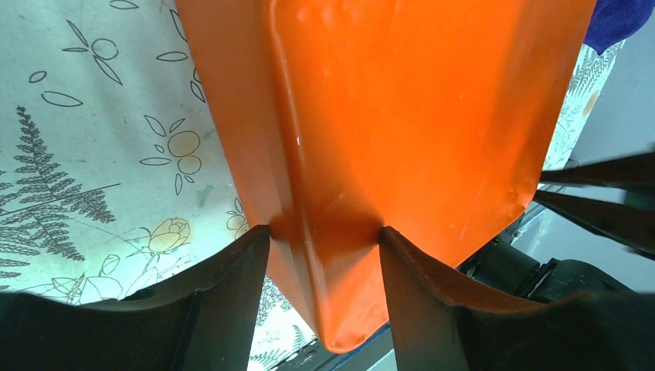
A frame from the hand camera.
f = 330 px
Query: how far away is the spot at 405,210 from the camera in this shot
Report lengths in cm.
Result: 14.4 centimetres
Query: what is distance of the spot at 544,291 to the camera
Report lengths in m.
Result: 0.358 metres
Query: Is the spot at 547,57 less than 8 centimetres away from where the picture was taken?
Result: Nope
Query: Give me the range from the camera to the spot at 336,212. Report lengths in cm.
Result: 11.6 centimetres
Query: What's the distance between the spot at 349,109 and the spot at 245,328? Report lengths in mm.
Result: 77 millimetres
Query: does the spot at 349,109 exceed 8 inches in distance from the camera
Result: Nope
